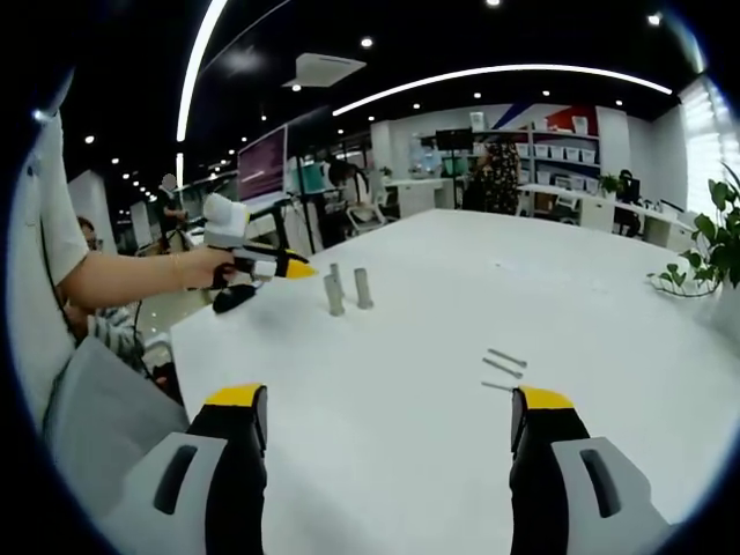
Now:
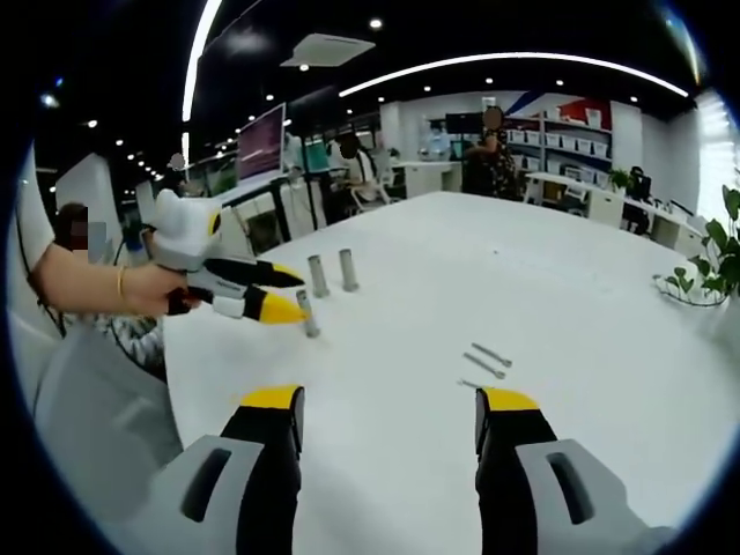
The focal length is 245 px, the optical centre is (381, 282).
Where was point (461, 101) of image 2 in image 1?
[450, 117]
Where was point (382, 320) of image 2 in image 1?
[400, 334]
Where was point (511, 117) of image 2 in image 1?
[499, 130]
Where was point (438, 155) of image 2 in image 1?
[429, 173]
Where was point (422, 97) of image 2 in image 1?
[411, 115]
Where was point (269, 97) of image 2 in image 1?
[263, 118]
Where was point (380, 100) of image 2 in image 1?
[371, 119]
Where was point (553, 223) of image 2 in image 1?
[549, 234]
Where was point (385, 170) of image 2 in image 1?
[379, 190]
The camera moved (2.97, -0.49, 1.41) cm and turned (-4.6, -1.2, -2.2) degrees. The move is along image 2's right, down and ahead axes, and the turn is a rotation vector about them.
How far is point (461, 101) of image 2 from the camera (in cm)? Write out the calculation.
Same point in image 1: (450, 117)
Lens distortion: too large to triangulate
Estimated depth ≈ 435.6 cm
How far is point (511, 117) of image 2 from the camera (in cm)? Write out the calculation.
Same point in image 1: (499, 130)
Lens distortion: too large to triangulate
Estimated depth ≈ 385.1 cm
